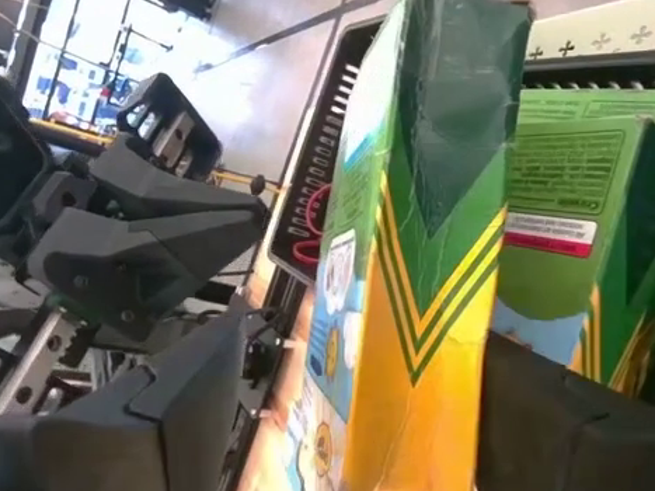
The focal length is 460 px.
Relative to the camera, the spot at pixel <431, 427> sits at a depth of 3.4 inches.
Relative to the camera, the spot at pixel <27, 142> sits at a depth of 7.2 inches.
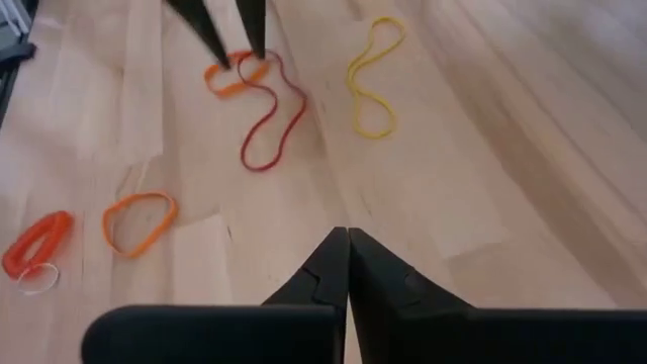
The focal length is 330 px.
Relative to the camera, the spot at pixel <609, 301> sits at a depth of 6.9 inches.
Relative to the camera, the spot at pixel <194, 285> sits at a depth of 9.0 inches.
